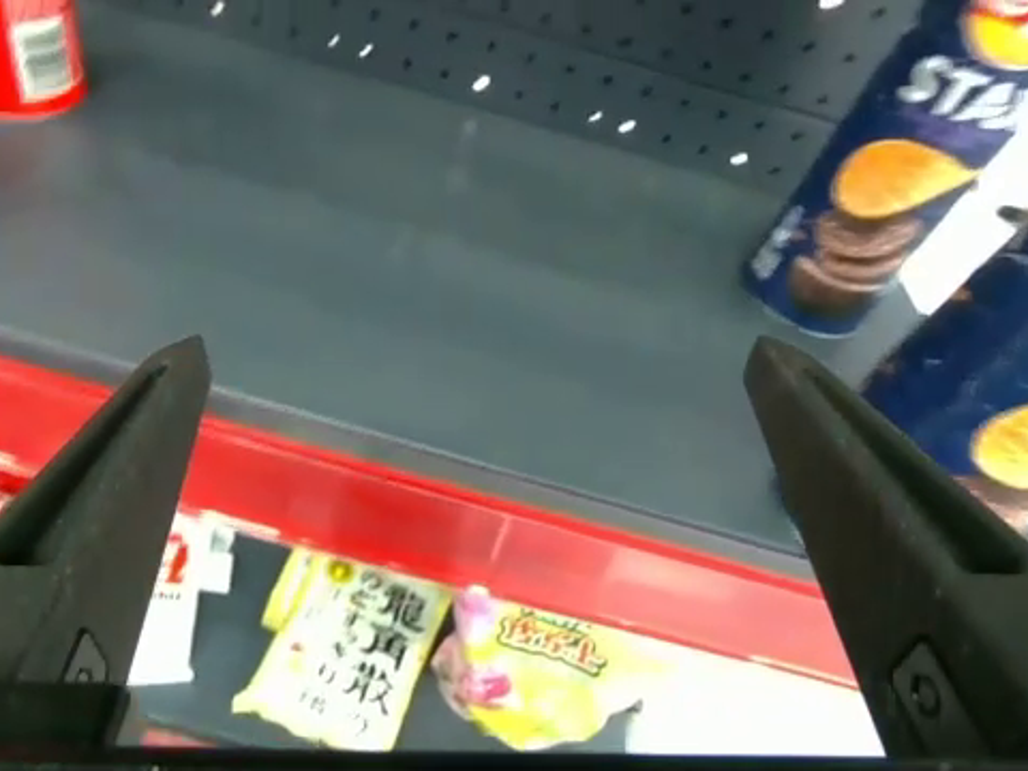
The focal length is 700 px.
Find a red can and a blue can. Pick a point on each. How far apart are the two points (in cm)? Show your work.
Red can: at (9, 63), depth: about 31.7 cm
Blue can: at (971, 71), depth: about 26.4 cm
Offset across the image: about 39.8 cm
Depth offset = 31.7 - 26.4 = 5.3 cm
Distance = sqrt(offset across the image^2 + depth offset^2) = sqrt(39.8^2 + 5.3^2) = 40.2 cm
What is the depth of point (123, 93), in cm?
37.2
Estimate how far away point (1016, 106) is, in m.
0.266
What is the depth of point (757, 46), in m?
0.392
